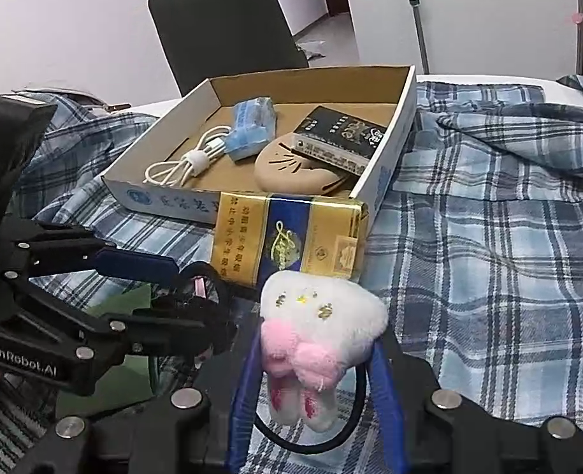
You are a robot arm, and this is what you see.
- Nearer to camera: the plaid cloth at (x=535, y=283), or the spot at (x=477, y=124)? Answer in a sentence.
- Depth-wise, of the plaid cloth at (x=535, y=283) and the spot at (x=477, y=124), the nearer is the plaid cloth at (x=535, y=283).
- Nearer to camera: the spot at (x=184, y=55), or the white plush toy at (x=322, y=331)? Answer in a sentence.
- Depth-wise, of the spot at (x=184, y=55) and the white plush toy at (x=322, y=331), the nearer is the white plush toy at (x=322, y=331).
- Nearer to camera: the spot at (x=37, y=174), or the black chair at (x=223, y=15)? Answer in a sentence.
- Depth-wise, of the spot at (x=37, y=174) and the black chair at (x=223, y=15), the nearer is the spot at (x=37, y=174).
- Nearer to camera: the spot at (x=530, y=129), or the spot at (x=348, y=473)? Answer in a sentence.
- Depth-wise, of the spot at (x=530, y=129) and the spot at (x=348, y=473), the nearer is the spot at (x=348, y=473).
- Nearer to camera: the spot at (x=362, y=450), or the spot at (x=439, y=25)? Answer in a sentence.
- Depth-wise, of the spot at (x=362, y=450) and the spot at (x=439, y=25), the nearer is the spot at (x=362, y=450).
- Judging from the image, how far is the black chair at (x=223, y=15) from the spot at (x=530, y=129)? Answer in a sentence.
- The straight-line distance between the black chair at (x=223, y=15) and the spot at (x=530, y=129) is 982 mm.
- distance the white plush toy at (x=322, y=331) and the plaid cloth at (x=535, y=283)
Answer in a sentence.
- Measured point to point, the white plush toy at (x=322, y=331) and the plaid cloth at (x=535, y=283) are 146 mm apart.
